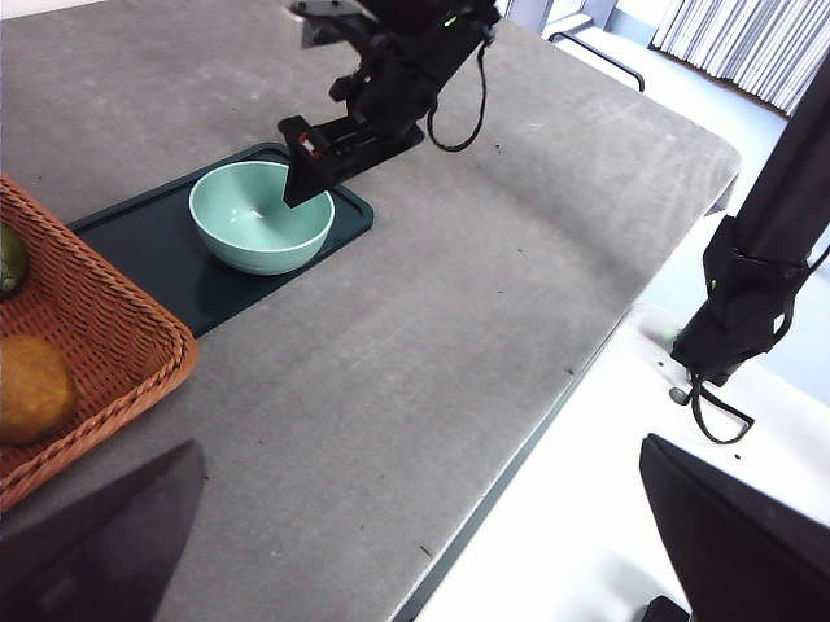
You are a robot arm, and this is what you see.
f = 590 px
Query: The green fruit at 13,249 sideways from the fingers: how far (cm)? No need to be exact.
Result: Left by 30cm
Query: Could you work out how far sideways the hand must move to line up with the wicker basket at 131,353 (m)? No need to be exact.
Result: Left by 0.21m
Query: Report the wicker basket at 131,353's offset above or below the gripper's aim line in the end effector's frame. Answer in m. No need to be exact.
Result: Down by 0.10m
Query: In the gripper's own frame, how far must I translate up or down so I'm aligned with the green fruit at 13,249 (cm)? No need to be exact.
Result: Down by 4cm
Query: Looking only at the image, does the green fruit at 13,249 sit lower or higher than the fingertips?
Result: Higher
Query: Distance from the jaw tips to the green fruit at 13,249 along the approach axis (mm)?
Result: Roughly 312mm
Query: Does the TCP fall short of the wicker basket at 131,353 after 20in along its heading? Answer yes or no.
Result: No
